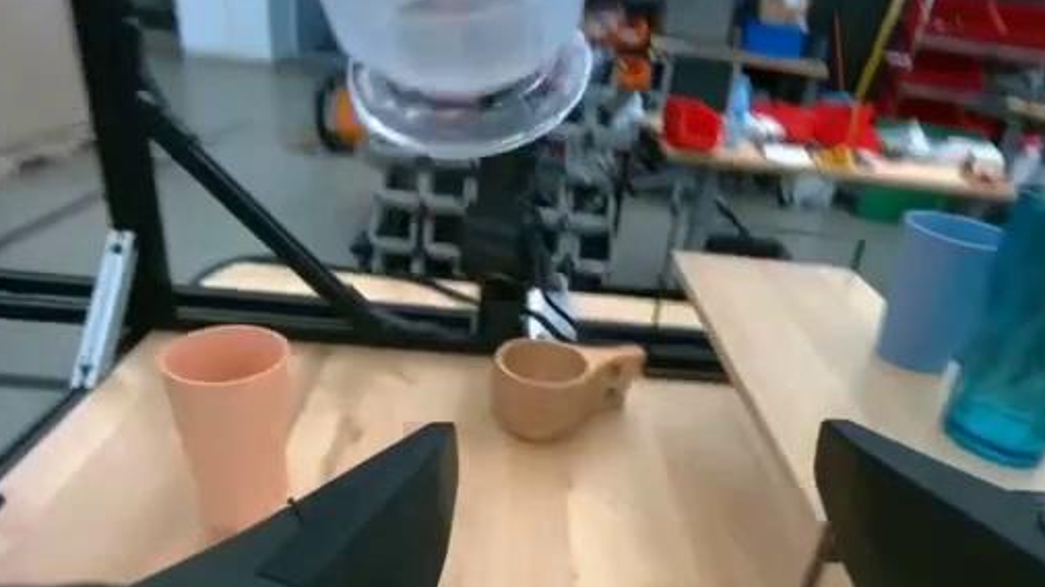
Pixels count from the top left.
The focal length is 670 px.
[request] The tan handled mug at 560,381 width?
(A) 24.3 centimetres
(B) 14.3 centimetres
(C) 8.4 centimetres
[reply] (C) 8.4 centimetres
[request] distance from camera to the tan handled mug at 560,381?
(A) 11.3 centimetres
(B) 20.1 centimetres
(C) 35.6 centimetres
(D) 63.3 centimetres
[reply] (D) 63.3 centimetres
